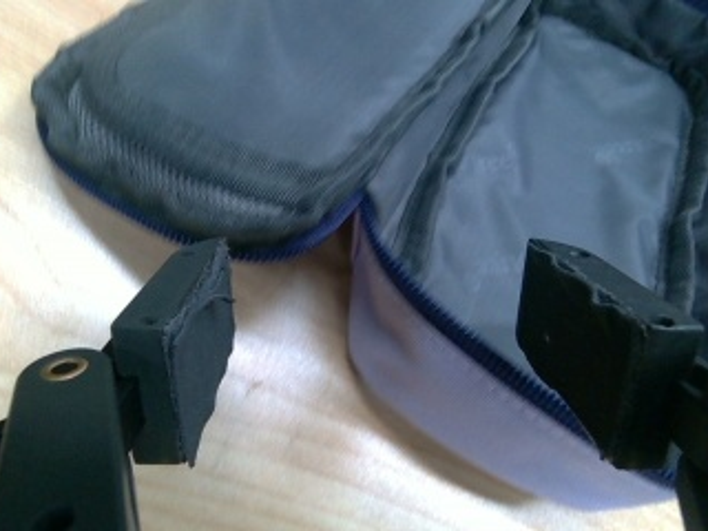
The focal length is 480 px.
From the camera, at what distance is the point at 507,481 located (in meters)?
0.144

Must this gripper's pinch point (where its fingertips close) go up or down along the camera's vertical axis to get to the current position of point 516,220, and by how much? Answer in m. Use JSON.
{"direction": "up", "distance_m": 0.024}

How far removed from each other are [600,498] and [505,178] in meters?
0.114

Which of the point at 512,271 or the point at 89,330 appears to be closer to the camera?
the point at 89,330

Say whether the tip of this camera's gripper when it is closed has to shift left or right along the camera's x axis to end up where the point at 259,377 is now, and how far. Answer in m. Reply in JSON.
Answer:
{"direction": "left", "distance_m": 0.030}

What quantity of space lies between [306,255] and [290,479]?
65 mm

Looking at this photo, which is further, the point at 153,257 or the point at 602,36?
the point at 602,36

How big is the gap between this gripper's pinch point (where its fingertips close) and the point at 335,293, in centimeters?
3.8

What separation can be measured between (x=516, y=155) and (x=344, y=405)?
0.125 metres

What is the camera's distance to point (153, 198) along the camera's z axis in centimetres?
12.8

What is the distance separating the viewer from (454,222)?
173 millimetres

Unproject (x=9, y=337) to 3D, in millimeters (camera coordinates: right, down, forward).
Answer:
(-85, 18, 113)

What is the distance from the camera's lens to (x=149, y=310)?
7.1 cm

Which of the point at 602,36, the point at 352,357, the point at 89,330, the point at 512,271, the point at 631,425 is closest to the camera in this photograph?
the point at 631,425

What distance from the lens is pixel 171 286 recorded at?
0.259 ft

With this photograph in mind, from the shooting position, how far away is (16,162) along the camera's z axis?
5.07 inches

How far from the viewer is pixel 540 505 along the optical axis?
147 millimetres

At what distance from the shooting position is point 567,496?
141mm

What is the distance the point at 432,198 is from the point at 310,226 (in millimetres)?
57

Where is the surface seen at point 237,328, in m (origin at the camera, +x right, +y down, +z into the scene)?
(-0.033, 0.018, 0.134)

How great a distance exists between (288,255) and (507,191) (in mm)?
98

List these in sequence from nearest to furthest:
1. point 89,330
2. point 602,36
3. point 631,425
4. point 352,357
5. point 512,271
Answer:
1. point 631,425
2. point 89,330
3. point 352,357
4. point 512,271
5. point 602,36

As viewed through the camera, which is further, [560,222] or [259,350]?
[560,222]

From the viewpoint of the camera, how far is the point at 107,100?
0.131 meters

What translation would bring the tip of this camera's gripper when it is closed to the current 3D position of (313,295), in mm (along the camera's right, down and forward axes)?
(-17, 3, 34)

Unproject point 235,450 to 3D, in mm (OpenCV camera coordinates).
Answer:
(-31, 48, 122)

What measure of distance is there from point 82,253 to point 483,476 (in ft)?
0.431
